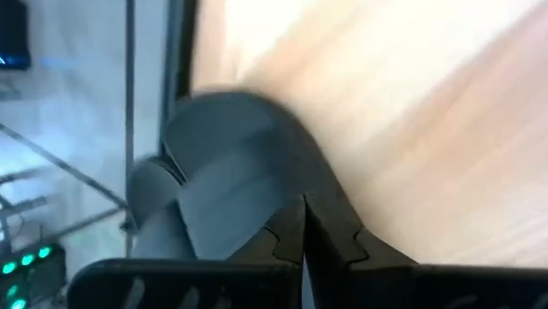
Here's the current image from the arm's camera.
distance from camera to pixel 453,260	156 mm
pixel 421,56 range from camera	141 mm
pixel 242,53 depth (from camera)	244 mm
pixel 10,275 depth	2284 mm
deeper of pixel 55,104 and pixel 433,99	pixel 55,104
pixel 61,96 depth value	2008 mm
